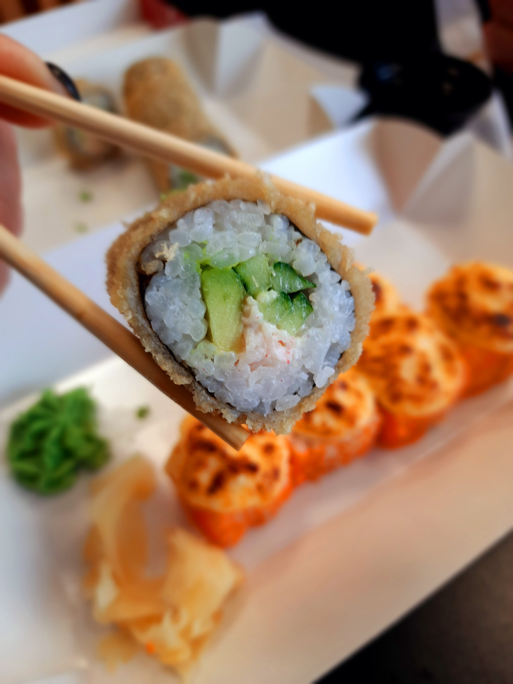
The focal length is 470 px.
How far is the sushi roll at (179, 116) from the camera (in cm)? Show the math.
Edges: (126, 72), (197, 180)
Real span ~ 9.2 cm
Span in the image = sqrt((197 - 126)**2 + (180 - 72)**2) = 129 px
Distance from the camera = focal length * real span / span in the image = 470 * 9.2 / 129 = 33.5 cm
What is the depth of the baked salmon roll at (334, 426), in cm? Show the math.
Edges: (372, 391), (293, 477)
Real span ~ 5.2 cm
Span in the image = sqrt((372 - 293)**2 + (477 - 391)**2) = 117 px
Distance from the camera = focal length * real span / span in the image = 470 * 5.2 / 117 = 20.9 cm
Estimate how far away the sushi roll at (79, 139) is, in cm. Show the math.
Edges: (85, 80), (85, 168)
Real span ~ 6.3 cm
Span in the image = 168 - 80 = 88 px
Distance from the camera = focal length * real span / span in the image = 470 * 6.3 / 88 = 33.6 cm
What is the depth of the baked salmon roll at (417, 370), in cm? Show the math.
Edges: (388, 315), (422, 435)
Real span ~ 5.9 cm
Span in the image = sqrt((422 - 388)**2 + (435 - 315)**2) = 125 px
Distance from the camera = focal length * real span / span in the image = 470 * 5.9 / 125 = 22.2 cm
